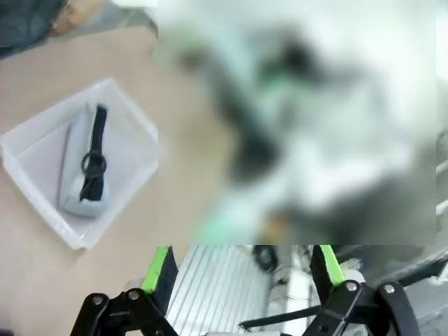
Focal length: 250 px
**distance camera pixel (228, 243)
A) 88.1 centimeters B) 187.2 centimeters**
A

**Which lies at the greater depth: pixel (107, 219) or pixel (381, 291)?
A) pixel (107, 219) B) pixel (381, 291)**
A

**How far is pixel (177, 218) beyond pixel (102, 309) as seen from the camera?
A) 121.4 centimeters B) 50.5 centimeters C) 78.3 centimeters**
B

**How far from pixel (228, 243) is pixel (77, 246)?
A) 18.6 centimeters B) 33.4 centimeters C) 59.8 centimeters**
C

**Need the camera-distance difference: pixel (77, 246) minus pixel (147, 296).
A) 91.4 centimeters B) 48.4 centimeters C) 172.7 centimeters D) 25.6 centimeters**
D

